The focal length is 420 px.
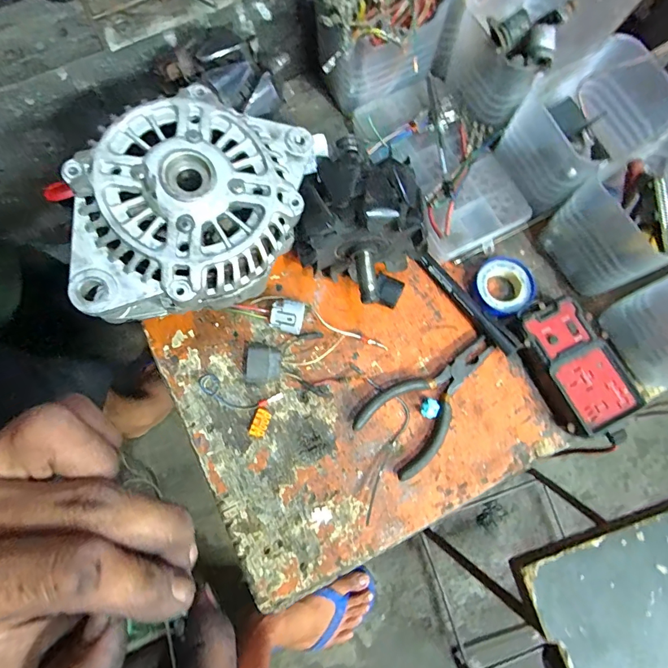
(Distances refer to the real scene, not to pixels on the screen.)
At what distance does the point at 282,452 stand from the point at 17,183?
1.187 feet

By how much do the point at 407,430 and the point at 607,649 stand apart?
19.3cm

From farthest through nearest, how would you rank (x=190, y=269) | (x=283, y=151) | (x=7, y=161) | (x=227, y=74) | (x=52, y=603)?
(x=7, y=161), (x=227, y=74), (x=283, y=151), (x=190, y=269), (x=52, y=603)

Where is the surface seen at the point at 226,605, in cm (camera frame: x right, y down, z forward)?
(-18.0, 45.6, 71.0)

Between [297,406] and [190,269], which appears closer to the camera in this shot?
[190,269]

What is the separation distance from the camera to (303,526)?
0.34 m

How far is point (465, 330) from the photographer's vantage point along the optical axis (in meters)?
0.38

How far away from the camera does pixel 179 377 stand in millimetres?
362

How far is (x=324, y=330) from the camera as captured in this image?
373 millimetres

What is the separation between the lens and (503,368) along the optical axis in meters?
0.37

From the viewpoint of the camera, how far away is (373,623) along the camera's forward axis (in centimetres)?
76.9

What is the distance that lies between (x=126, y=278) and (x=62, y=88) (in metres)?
0.23

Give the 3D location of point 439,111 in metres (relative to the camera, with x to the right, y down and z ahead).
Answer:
(0.097, -0.205, 0.380)

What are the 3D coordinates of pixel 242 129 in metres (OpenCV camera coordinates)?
(-0.061, -0.137, 0.273)

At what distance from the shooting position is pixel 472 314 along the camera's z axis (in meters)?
0.36

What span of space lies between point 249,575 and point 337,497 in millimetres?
89

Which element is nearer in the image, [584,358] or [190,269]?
[190,269]

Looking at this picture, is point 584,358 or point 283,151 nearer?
point 283,151

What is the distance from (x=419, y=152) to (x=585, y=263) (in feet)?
0.59

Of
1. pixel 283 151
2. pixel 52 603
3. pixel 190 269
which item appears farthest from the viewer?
pixel 283 151

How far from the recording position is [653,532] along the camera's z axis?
1.036ft

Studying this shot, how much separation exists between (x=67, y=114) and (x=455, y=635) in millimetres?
954

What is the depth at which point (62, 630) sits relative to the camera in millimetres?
160
